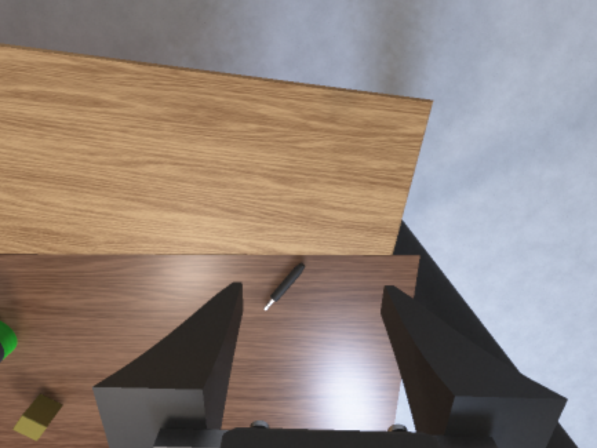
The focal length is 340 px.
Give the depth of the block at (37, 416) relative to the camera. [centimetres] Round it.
That's 32 centimetres.

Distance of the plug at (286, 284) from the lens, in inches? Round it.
11 inches or so.

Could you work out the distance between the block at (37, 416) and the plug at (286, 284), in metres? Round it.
They're about 0.28 metres apart.

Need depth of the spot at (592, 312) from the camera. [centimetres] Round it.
I'd say 123 centimetres.

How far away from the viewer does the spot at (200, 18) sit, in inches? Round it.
35 inches from the camera.

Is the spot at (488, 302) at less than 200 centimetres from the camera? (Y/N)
Y.

